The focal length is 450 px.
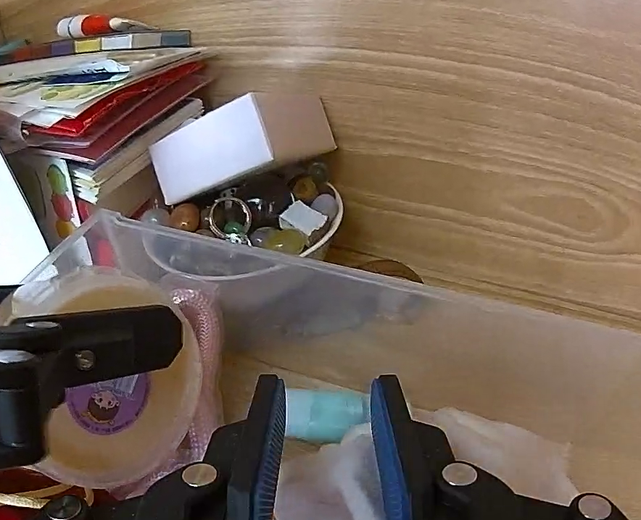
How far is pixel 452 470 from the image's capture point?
7.5cm

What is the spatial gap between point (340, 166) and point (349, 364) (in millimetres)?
116

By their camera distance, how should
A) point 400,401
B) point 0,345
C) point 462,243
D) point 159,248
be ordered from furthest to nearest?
point 462,243 → point 159,248 → point 400,401 → point 0,345

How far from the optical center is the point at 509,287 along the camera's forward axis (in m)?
0.251

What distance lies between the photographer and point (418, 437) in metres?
0.087

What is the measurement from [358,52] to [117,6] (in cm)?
16.6

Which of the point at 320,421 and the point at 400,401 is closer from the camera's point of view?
the point at 400,401

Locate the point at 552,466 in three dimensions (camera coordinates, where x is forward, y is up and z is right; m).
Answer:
(0.102, -0.056, 0.064)

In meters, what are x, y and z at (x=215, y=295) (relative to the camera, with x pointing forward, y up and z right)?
(0.194, -0.016, -0.046)

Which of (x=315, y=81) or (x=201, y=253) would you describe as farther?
(x=315, y=81)

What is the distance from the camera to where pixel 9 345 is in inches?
3.07

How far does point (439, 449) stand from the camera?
0.084 meters

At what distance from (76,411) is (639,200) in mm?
262

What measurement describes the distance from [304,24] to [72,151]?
0.131m

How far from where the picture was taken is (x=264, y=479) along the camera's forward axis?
77 mm

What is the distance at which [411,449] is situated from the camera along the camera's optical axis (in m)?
0.083

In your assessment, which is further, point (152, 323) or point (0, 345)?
point (152, 323)

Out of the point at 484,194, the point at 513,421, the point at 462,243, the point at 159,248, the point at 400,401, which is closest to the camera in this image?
the point at 400,401

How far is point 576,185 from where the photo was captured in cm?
20.4

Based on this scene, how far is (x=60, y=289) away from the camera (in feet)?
0.396

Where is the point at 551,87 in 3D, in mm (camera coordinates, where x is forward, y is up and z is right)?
(182, 83, 109)

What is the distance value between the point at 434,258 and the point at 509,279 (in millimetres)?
47

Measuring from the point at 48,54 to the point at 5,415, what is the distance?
0.244m
